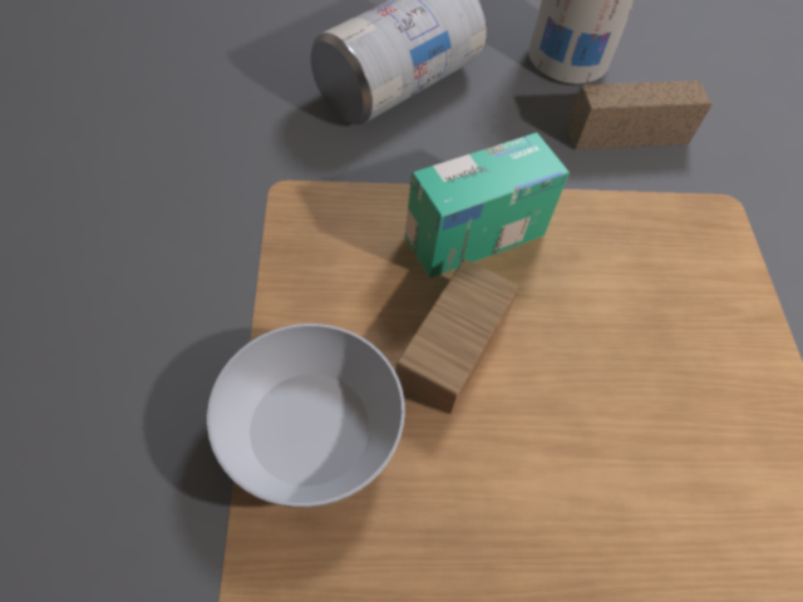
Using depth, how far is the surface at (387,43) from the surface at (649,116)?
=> 192 millimetres.
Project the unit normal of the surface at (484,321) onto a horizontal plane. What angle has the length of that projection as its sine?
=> 0 deg.
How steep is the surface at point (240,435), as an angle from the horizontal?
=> 43 deg.
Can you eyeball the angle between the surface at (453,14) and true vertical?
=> 54 deg.
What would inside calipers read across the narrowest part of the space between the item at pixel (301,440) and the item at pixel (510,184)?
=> 74 millimetres.
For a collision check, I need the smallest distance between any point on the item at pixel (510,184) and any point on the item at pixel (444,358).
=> 9 millimetres.
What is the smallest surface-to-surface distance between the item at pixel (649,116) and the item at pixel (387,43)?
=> 81 millimetres.
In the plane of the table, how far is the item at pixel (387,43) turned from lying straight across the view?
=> 42 deg.
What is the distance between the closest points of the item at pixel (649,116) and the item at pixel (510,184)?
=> 69 millimetres.
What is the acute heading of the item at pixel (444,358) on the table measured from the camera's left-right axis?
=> 61 deg.
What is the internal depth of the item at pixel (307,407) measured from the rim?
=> 26 millimetres.
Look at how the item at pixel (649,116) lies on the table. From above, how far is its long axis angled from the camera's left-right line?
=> 8 deg.
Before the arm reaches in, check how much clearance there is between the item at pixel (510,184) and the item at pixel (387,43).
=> 88 millimetres.
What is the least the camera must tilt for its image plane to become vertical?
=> 57 deg.
